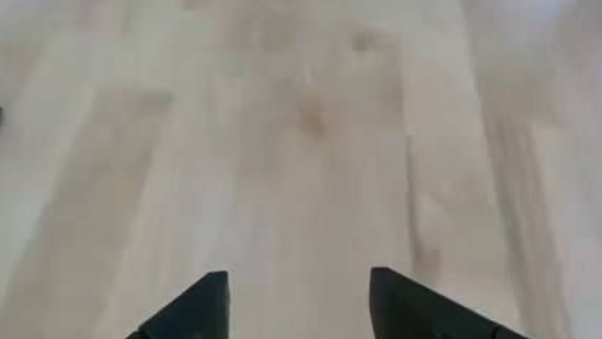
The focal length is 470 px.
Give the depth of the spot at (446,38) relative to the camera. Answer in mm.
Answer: It's about 334 mm away.
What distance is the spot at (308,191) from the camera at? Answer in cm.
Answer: Maybe 24.5 cm.
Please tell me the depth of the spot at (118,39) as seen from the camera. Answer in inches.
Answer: The spot at (118,39) sits about 12.2 in away.
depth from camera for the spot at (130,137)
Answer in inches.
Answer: Depth: 10.2 in.
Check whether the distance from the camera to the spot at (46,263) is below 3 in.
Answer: no
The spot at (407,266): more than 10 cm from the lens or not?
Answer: yes
